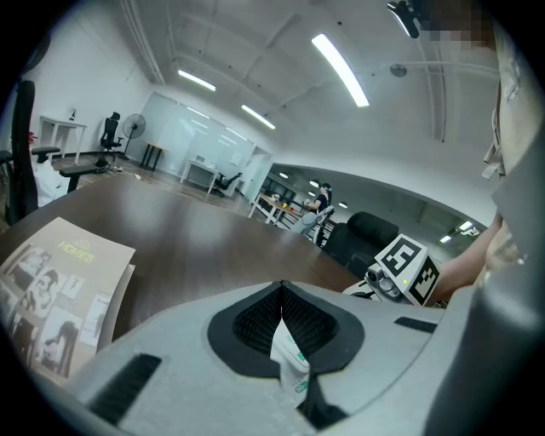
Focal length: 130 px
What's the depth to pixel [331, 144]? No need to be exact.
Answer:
~3.1 m.
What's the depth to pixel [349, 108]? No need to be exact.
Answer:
~2.3 m.
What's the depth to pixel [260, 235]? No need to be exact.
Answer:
~0.6 m.
